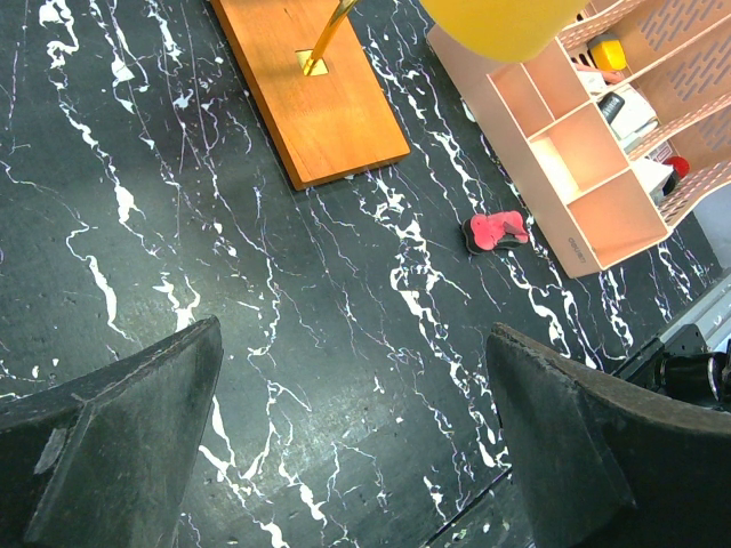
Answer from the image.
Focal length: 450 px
Input: how far away is the spot at (x=274, y=484) from the camera in this shot
Output: 32.5 cm.
Input: How far are the spot at (x=62, y=265) and the spot at (x=99, y=219) from each other?
Output: 4.0 cm.
Input: Which is closest to the camera between the spot at (x=680, y=496) and the spot at (x=99, y=219)?
Output: The spot at (x=680, y=496).
Input: The spot at (x=509, y=351) or the spot at (x=139, y=232): which one is nearer the camera?
Output: The spot at (x=509, y=351).
Input: Give me the range from the camera to the spot at (x=94, y=129).
Output: 32.8 cm.
Input: How far into the scene is the spot at (x=62, y=265), counting from the camera?
Output: 29.9 cm.
